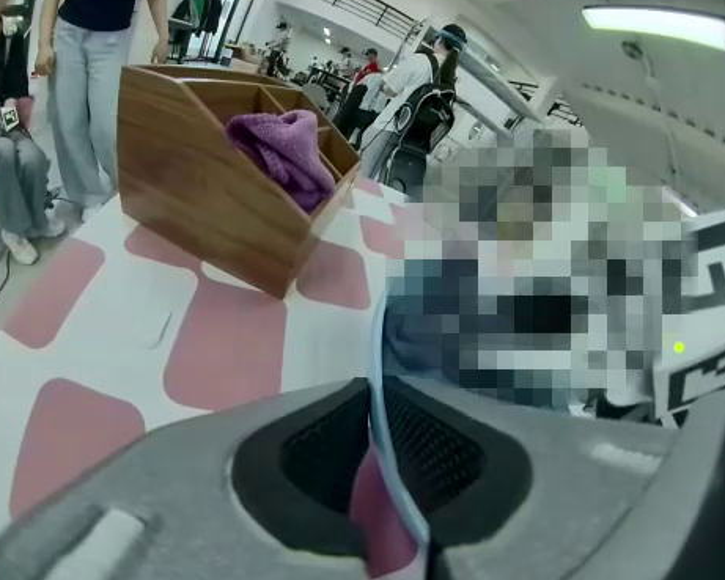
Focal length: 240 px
Checking: how far is the spot at (557, 73) from my camera right now?
Answer:
I'd estimate 1.83 m.
So how far away from us is the spot at (386, 120) in this picture?
Answer:
It's 1.23 m away.
Is it the case that the spot at (548, 85) lies farther from the camera than the spot at (299, 131)?
Answer:
Yes
